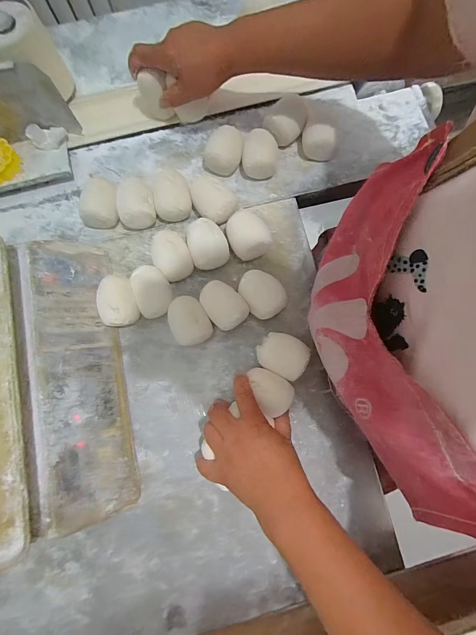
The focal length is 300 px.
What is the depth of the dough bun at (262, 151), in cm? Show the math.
Edge pixels: (260, 128), (260, 180)
True span ≈ 7.4 cm
Span in the image = 180 − 128 = 52 px
Distance from the camera = focal length × true span ÷ span in the image = 300 × 7.4 ÷ 52 = 42.7 cm
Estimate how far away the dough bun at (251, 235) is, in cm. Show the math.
Edge pixels: (236, 211), (259, 257)
True span ≈ 6.9 cm
Span in the image = √((259 − 236)² + (257 − 211)²) = 51 px
Distance from the camera = focal length × true span ÷ span in the image = 300 × 6.9 ÷ 51 = 40.6 cm
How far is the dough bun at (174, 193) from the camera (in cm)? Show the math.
Edge pixels: (170, 169), (170, 222)
True span ≈ 7.3 cm
Span in the image = 222 − 169 = 53 px
Distance from the camera = focal length × true span ÷ span in the image = 300 × 7.3 ÷ 53 = 41.3 cm
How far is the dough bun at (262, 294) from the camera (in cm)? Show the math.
Edge pixels: (249, 270), (276, 315)
True span ≈ 6.9 cm
Span in the image = √((276 − 249)² + (315 − 270)²) = 52 px
Distance from the camera = focal length × true span ÷ span in the image = 300 × 6.9 ÷ 52 = 39.8 cm
